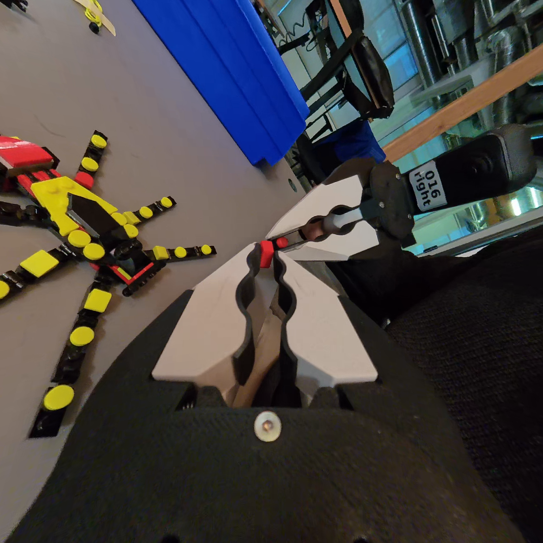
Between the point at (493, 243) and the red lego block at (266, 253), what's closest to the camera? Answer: The red lego block at (266, 253).
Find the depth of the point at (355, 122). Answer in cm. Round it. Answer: About 223 cm.
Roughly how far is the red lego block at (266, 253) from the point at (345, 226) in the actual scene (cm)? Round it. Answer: About 9 cm.
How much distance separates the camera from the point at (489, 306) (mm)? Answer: About 220 mm.
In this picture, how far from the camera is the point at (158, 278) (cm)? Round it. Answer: About 15 cm.
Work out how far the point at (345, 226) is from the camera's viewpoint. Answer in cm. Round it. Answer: About 20 cm.
